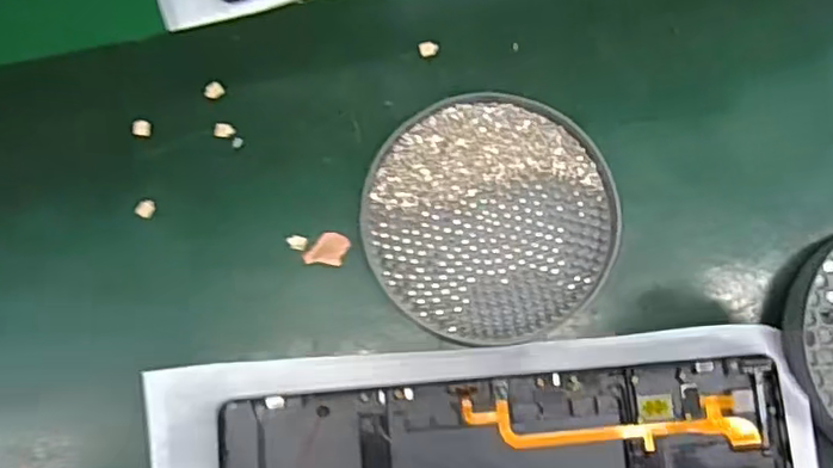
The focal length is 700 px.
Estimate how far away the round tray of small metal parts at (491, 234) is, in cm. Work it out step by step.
Opposite edges: (360, 218), (621, 218)
Actual span ≈ 12.0 cm
Span in pixels = 621 − 360 = 261 px
Depth = focal length × actual span / span in pixels = 700 × 12.0 / 261 = 32.2 cm
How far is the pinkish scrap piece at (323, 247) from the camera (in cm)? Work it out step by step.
Opposite edges: (304, 252), (347, 252)
Actual span ≈ 2.0 cm
Span in pixels = 347 − 304 = 43 px
Depth = focal length × actual span / span in pixels = 700 × 2.0 / 43 = 32.6 cm
